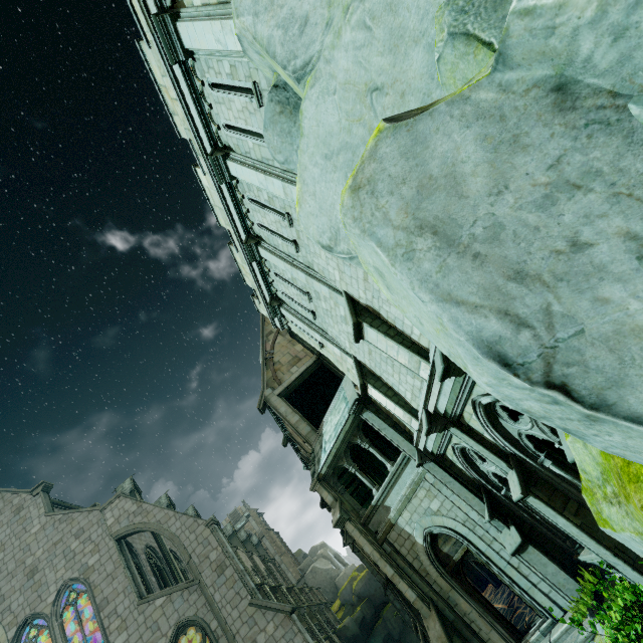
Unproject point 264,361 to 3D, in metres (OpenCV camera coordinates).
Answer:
(-3.64, 2.54, 20.61)

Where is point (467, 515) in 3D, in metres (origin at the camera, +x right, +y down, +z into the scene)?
(4.98, 6.62, 10.95)

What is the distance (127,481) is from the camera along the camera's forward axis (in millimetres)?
28000

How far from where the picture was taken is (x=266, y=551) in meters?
56.3

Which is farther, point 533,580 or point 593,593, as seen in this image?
point 533,580

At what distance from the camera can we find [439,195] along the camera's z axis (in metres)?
2.05

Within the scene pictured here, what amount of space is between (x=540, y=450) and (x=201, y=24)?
40.3 ft

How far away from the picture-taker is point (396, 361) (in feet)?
28.7

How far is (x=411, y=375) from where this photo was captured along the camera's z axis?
30.7 feet

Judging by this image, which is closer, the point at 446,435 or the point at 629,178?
the point at 629,178

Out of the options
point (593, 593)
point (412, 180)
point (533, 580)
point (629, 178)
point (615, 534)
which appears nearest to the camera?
point (629, 178)

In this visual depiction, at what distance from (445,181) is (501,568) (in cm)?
1313

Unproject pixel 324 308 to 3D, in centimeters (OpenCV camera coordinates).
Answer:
(9, -46, 1179)

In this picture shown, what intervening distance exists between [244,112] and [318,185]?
17.2ft

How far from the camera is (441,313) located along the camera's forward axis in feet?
6.93

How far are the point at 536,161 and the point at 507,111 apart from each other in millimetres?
334

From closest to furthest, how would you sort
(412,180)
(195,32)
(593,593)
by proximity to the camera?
(412,180), (195,32), (593,593)

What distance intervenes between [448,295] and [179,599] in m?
23.2

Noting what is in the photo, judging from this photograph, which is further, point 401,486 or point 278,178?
point 401,486

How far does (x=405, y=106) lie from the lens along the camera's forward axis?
294 centimetres

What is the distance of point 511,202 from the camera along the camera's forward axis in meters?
1.83

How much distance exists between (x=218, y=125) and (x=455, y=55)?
8785 millimetres

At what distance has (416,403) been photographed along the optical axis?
33.6 feet
